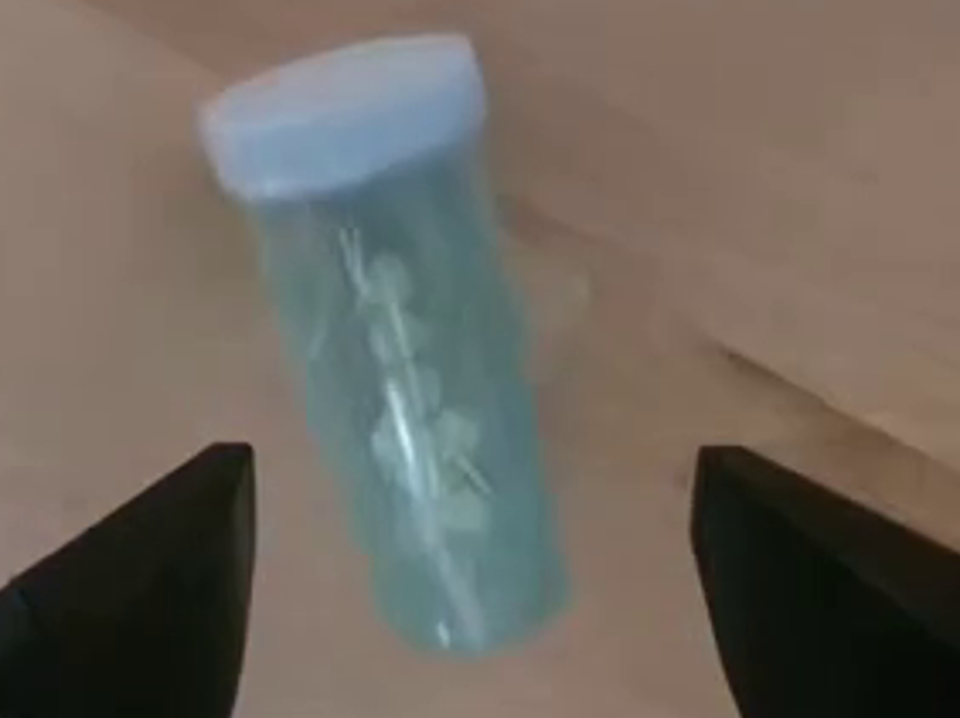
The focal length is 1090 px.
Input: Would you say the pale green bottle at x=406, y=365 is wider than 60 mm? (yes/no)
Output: no
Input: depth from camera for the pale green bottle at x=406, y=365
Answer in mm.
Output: 121 mm
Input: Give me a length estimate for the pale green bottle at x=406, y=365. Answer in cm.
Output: 7.6 cm
